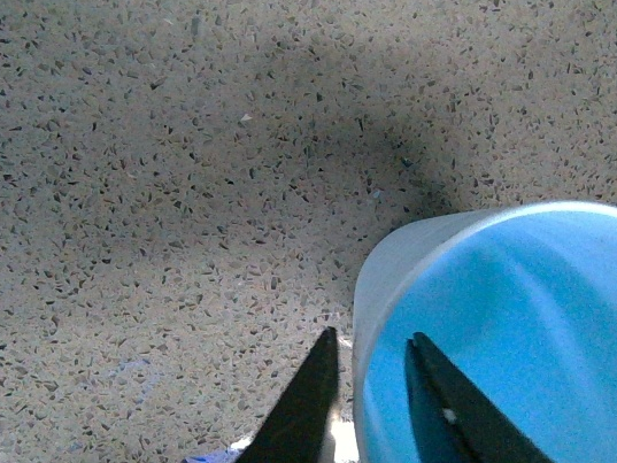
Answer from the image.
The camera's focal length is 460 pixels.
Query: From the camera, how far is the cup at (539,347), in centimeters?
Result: ~13.7 centimeters.
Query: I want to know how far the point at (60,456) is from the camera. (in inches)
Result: ~5.9 inches.
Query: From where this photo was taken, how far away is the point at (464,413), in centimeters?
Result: ~7.1 centimeters.
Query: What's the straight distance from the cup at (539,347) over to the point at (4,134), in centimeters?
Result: ~17.8 centimeters.
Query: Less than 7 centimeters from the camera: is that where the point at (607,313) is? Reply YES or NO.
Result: NO.
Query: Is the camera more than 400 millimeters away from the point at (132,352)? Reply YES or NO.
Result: NO.
